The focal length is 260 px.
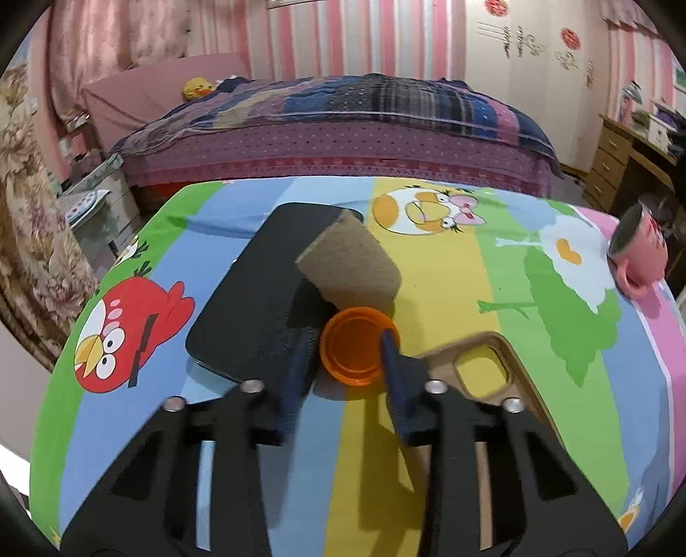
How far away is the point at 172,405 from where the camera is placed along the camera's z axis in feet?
0.205

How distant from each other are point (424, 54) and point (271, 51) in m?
1.602

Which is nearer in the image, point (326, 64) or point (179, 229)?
point (179, 229)

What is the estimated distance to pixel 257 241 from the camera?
191mm

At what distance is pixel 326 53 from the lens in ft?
6.647

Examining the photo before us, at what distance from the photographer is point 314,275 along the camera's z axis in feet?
0.441

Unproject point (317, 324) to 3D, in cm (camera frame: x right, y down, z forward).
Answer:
(-1.4, 2.8, 14.0)

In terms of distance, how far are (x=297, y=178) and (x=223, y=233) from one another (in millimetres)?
116

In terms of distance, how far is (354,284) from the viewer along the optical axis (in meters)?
0.138

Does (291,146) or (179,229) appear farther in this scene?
(291,146)

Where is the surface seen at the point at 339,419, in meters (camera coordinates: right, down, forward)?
(-0.002, 0.073, 0.117)

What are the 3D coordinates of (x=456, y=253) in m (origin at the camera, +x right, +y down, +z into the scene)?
(0.090, -0.015, 0.195)

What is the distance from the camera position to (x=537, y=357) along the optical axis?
0.422ft

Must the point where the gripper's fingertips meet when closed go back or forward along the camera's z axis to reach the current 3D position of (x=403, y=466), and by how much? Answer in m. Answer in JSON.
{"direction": "back", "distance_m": 0.033}

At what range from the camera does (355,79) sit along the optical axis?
1181mm

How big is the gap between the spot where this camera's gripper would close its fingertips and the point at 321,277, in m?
0.034

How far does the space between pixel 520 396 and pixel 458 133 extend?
87.3cm

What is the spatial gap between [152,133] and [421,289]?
1.454 metres

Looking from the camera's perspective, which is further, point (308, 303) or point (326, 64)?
point (326, 64)

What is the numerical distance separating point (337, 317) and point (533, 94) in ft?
8.414

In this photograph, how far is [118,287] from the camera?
7.38 inches

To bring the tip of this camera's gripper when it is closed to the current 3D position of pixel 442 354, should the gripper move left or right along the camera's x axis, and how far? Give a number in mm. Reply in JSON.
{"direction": "right", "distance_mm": 56}

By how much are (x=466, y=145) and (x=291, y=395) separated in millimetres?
934

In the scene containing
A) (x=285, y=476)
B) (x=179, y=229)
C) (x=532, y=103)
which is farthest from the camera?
(x=532, y=103)

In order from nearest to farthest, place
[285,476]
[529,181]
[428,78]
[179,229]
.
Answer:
[285,476], [179,229], [529,181], [428,78]

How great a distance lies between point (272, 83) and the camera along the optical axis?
2.071 metres

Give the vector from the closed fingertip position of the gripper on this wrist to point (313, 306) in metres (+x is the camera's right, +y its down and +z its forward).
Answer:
(-0.016, -0.016, 0.018)
